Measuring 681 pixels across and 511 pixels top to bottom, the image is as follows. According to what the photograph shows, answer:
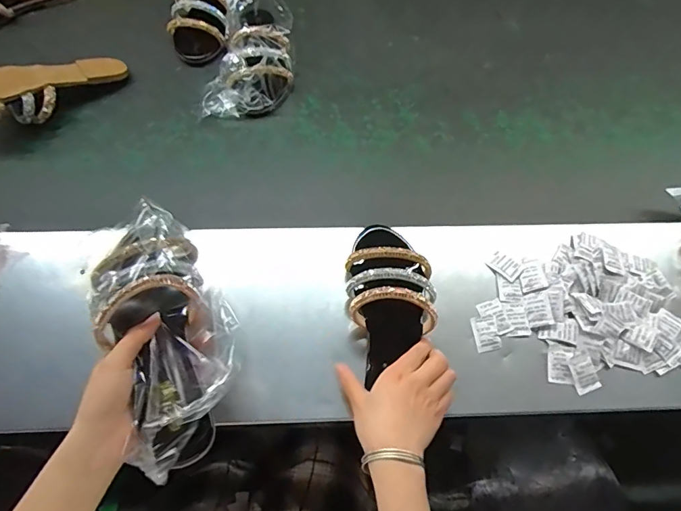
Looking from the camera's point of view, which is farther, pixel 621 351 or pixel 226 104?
pixel 226 104

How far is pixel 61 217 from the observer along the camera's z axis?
0.746 metres

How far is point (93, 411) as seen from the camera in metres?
0.356

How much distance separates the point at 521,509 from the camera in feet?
3.223

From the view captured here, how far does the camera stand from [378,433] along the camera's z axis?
0.392 metres

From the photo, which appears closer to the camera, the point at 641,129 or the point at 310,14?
the point at 641,129

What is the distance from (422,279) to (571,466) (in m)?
0.819

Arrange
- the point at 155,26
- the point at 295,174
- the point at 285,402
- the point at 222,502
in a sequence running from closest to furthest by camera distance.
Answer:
the point at 285,402
the point at 222,502
the point at 295,174
the point at 155,26

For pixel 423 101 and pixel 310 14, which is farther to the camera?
pixel 310 14

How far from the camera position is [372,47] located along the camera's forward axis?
770mm

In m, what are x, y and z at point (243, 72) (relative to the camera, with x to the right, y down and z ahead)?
(-0.152, -0.287, 0.680)

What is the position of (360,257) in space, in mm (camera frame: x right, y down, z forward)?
(24, 2, 505)

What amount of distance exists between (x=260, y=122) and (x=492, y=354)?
1.612 ft

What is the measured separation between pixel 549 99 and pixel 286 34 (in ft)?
1.477

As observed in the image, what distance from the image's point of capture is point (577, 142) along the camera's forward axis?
70.6cm

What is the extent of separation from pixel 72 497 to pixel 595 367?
1.735 ft

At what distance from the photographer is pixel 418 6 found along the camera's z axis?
0.795 m

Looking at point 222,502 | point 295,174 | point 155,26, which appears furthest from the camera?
point 155,26

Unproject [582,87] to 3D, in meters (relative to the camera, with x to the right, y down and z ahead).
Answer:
(0.414, -0.286, 0.723)

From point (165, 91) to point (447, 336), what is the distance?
630 mm

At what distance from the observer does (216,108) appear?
68.0cm

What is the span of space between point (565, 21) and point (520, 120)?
27.9 centimetres

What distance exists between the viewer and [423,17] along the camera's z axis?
0.788m
